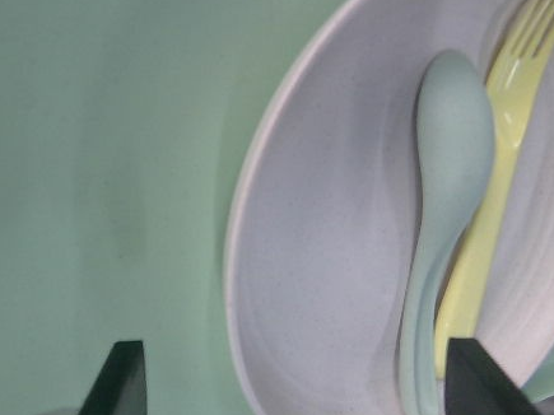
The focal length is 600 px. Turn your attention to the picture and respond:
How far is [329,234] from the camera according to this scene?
21.3cm

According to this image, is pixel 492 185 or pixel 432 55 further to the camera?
pixel 492 185

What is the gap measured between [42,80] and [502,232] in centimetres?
20.8

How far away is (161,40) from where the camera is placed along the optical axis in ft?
0.53

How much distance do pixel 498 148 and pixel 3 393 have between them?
7.70 inches

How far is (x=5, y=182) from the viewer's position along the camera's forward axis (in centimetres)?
15.2

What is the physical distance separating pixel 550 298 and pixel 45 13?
245 mm

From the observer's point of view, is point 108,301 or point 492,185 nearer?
point 108,301

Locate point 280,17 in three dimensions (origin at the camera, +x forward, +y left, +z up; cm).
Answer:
(17.9, -0.1, 5.7)

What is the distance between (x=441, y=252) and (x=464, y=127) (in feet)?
0.17

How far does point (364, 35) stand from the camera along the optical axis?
18.5 cm

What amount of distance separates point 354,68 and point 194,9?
0.06 meters

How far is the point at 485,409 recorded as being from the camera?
0.12 meters

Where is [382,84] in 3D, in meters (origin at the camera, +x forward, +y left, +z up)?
(0.203, -0.035, 0.041)

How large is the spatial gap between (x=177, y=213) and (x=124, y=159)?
0.080 ft

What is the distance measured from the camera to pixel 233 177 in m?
0.19

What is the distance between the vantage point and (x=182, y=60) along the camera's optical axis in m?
0.17

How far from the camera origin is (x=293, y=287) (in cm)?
21.4

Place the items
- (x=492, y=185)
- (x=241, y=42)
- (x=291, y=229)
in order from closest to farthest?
(x=241, y=42) < (x=291, y=229) < (x=492, y=185)

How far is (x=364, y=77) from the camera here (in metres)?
0.20

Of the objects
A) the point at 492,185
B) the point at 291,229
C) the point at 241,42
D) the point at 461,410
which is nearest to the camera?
the point at 461,410

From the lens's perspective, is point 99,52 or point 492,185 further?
point 492,185

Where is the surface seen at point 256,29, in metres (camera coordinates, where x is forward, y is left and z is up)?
(0.176, 0.006, 0.052)
